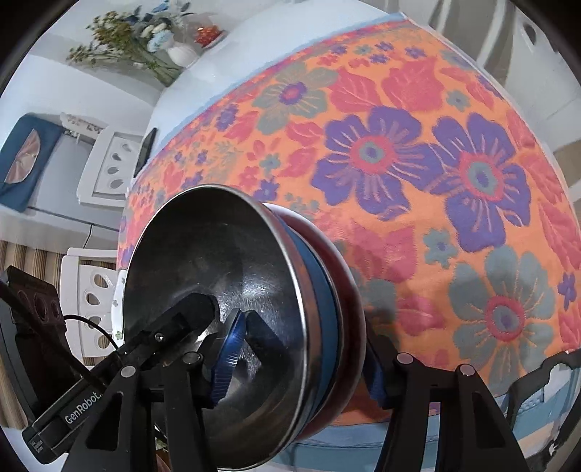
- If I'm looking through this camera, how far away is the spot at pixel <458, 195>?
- Around 128 mm.
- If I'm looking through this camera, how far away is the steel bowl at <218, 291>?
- Around 128 mm.
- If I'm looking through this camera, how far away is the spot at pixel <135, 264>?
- Around 115 mm.
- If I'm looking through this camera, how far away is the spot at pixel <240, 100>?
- Around 279 mm.
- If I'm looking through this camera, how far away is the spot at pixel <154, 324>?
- Around 100 mm.
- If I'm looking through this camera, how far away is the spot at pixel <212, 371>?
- Around 70 mm.
